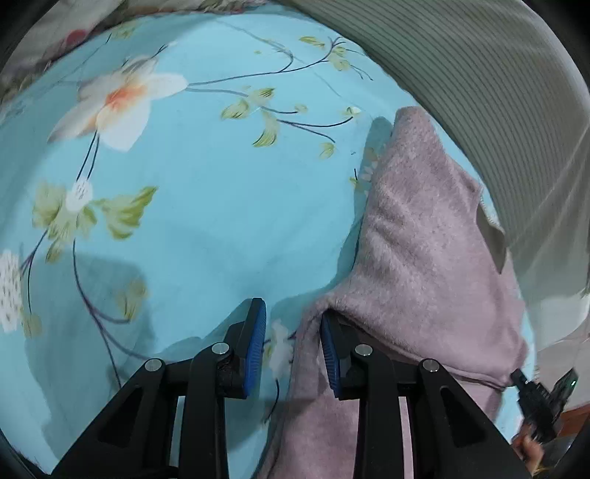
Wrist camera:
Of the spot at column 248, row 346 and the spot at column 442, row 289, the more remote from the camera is the spot at column 442, row 289.
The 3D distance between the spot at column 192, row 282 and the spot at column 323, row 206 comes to 10 cm.
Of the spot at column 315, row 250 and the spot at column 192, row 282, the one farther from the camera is the spot at column 315, row 250.
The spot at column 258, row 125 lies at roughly 15 cm from the camera.
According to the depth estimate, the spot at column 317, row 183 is 16 cm from the camera.
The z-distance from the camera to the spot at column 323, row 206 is 16 cm.
